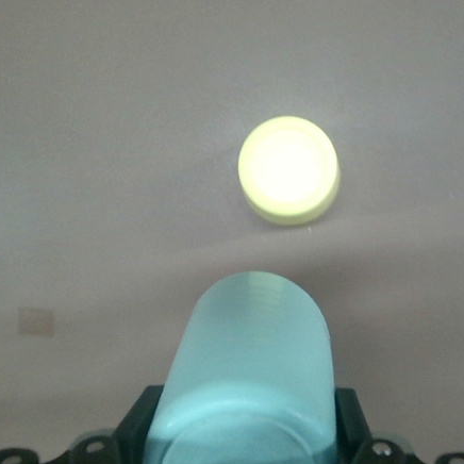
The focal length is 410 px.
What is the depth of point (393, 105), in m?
0.306
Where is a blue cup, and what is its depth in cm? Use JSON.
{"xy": [243, 431], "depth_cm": 11.2}
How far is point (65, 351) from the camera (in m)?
0.342
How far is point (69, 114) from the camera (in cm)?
31.7
